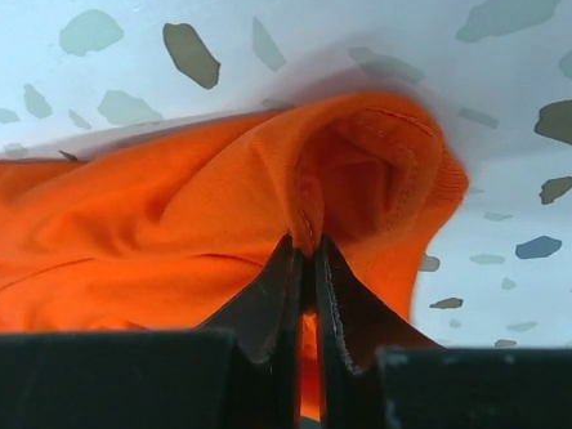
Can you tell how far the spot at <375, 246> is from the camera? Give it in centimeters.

Approx. 15.5 centimeters

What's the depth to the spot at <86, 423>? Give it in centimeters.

Approx. 3.2 centimeters

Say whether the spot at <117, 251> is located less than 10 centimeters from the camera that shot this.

No

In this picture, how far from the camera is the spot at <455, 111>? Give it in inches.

Approx. 4.9 inches

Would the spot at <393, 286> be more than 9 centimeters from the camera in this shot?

Yes

